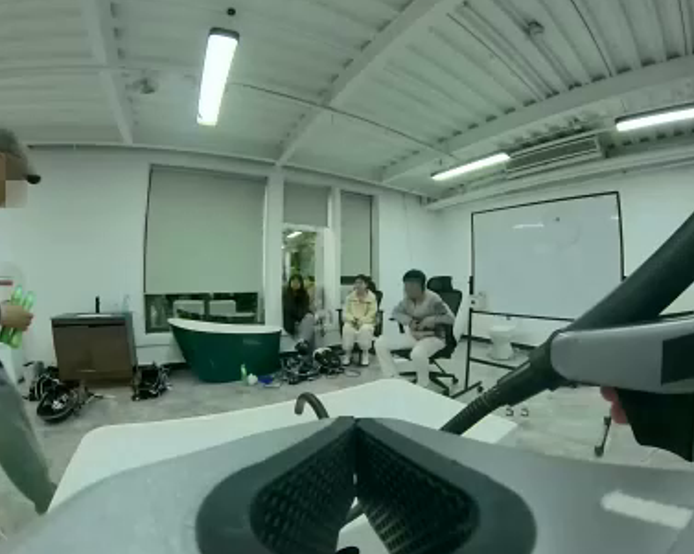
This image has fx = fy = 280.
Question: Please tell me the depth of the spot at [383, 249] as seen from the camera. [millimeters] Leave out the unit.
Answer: 4483

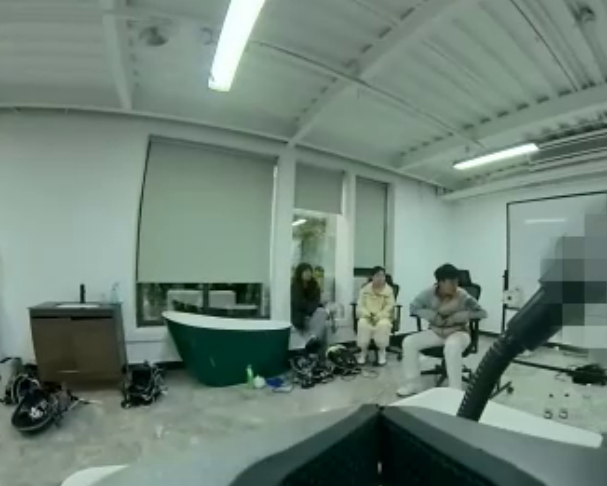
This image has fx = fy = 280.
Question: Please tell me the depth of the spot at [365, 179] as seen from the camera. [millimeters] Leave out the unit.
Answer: 4032

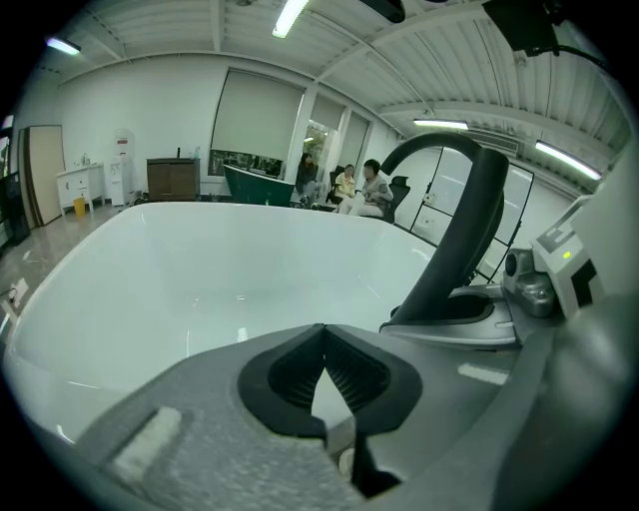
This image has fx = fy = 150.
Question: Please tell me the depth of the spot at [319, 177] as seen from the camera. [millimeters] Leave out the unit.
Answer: 3279

